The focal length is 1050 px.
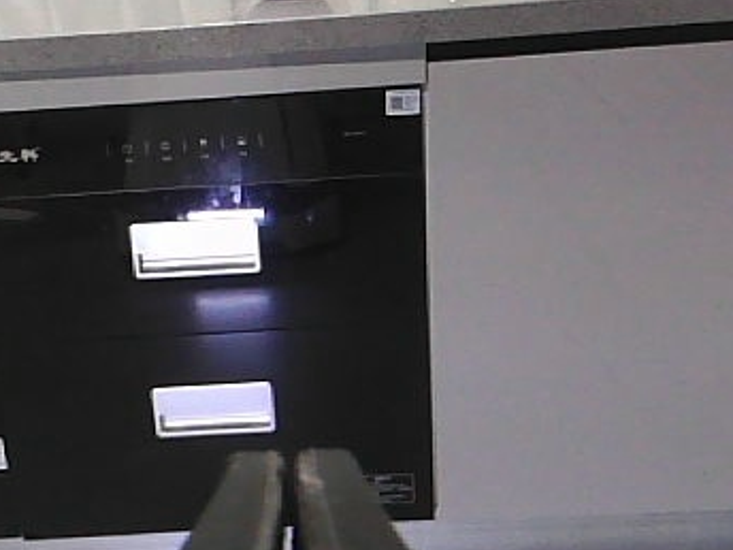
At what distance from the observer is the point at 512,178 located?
4.236ft

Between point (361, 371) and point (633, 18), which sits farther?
point (361, 371)

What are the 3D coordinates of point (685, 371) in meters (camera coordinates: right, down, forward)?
(0.407, 0.125, 1.405)

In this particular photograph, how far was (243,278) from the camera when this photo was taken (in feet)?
4.387

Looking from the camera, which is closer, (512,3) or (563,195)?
(512,3)

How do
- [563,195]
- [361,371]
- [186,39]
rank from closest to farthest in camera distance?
[186,39] → [563,195] → [361,371]

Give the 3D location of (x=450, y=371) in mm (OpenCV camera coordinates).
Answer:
(109, 128, 1399)

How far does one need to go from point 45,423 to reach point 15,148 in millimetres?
387

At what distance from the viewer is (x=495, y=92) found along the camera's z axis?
1246 mm

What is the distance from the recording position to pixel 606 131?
1.268 metres

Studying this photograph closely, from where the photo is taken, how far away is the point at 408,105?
1256mm

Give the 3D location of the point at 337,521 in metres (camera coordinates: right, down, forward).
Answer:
(-0.003, 0.023, 0.100)

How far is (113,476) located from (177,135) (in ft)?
1.647

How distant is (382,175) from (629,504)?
0.587m

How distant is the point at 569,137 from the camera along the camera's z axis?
1.271 meters

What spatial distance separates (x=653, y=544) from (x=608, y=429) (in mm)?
210

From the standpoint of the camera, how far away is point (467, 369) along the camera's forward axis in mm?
1398

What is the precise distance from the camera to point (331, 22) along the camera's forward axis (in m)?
1.195

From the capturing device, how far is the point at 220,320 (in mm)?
1361

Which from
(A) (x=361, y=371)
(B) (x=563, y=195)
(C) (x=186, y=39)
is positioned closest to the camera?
(C) (x=186, y=39)

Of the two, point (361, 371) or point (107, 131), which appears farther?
point (361, 371)

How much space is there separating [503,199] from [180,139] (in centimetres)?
39.8

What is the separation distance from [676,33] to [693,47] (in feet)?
0.090
